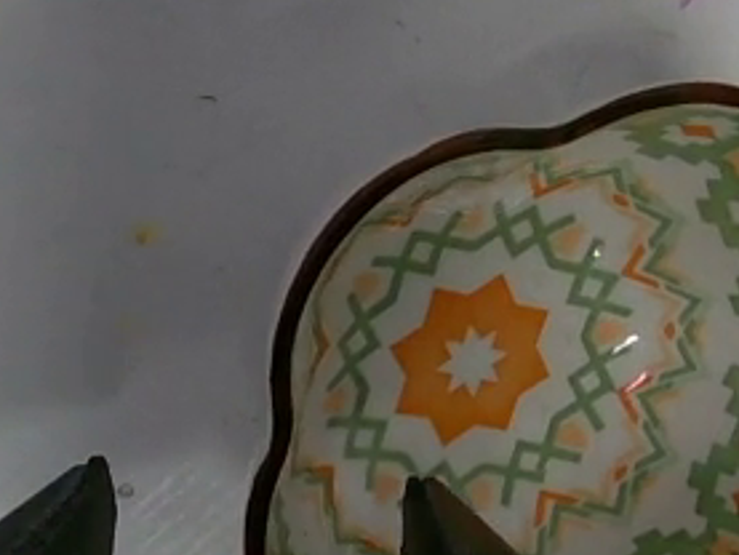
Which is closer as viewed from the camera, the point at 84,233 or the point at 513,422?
the point at 84,233

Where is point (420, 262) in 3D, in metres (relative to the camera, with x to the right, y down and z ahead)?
(0.008, -0.002, 0.166)

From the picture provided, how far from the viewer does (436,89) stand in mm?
167

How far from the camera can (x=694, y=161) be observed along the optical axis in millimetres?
157

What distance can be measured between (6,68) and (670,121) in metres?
0.09

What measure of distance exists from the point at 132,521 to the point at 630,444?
0.09m

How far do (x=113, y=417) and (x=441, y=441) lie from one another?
5.5 centimetres

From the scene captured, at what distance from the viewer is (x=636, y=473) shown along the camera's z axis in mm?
183

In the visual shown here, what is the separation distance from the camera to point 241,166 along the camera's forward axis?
0.16 meters

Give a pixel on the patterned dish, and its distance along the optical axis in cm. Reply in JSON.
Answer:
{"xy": [556, 382], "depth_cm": 18.3}

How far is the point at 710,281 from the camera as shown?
172 mm

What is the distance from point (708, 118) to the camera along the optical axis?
0.14 meters

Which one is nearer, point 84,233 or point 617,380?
point 84,233

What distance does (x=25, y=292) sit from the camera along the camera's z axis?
153mm

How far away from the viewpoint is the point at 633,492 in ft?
0.60

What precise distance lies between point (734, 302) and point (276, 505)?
8.2cm

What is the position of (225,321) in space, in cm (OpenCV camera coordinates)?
(-2.3, 0.7, 16.5)
